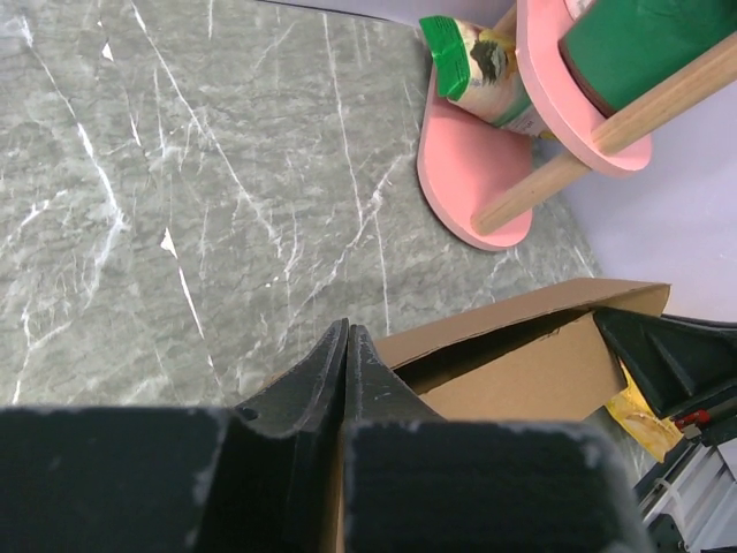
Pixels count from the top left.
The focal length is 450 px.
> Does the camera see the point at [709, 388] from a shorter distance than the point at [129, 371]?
Yes
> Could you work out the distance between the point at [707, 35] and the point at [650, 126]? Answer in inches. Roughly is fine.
Around 3 inches
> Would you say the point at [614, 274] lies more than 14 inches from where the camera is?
Yes
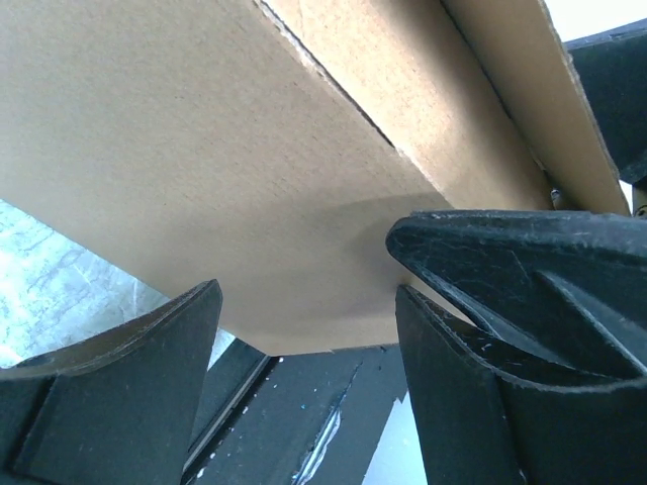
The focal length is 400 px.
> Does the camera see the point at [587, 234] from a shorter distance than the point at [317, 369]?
Yes
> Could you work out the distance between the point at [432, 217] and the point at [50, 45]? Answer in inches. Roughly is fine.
Around 4 inches
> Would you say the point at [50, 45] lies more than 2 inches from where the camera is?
Yes
